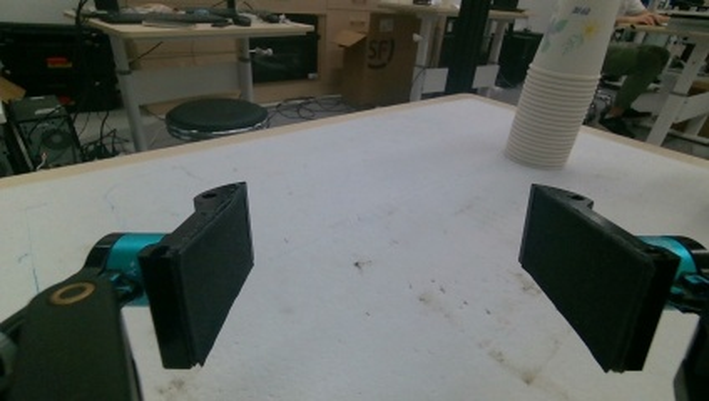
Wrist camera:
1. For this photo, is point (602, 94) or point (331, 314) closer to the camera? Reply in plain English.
It's point (331, 314).
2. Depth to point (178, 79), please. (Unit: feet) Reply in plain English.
The camera is 5.7 ft from point (178, 79).
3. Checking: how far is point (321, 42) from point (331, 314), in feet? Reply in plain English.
Around 9.2 ft, point to point.
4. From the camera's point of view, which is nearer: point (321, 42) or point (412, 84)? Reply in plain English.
Point (412, 84) is closer to the camera.
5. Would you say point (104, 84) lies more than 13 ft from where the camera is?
No
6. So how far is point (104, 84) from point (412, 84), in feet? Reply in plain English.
roughly 6.1 ft
